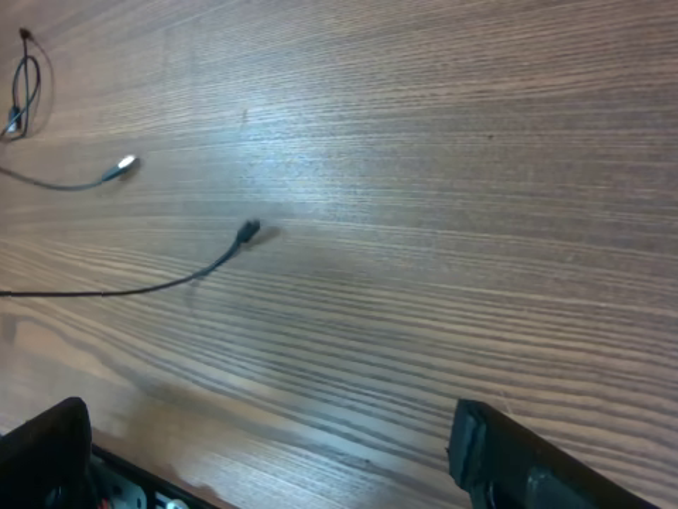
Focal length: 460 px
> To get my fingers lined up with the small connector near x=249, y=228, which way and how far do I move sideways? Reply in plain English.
It comes to 1.1 inches to the left.
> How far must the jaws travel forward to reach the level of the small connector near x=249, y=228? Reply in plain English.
Approximately 11.6 inches.
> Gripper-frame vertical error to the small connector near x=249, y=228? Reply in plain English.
It's 2.8 inches down.
